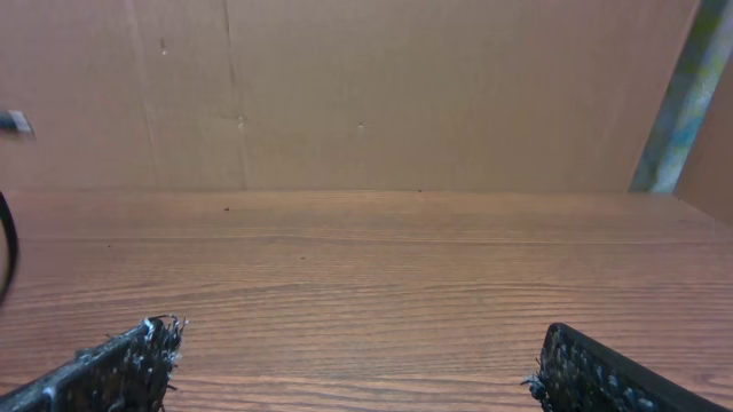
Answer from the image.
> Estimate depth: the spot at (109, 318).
35.5 cm.
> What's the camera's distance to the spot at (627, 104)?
58.0 cm.
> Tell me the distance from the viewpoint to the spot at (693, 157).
60.0 cm.
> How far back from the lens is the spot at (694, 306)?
37.5 cm.
